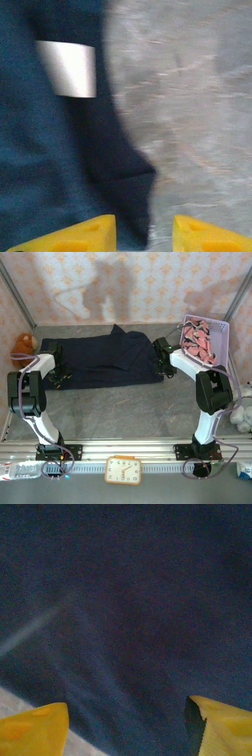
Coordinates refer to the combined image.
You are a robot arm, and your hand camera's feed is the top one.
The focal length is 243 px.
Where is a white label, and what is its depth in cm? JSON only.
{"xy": [66, 68], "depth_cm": 12.4}
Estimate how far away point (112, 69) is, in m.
0.126
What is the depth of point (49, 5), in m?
0.118
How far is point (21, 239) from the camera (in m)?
0.139
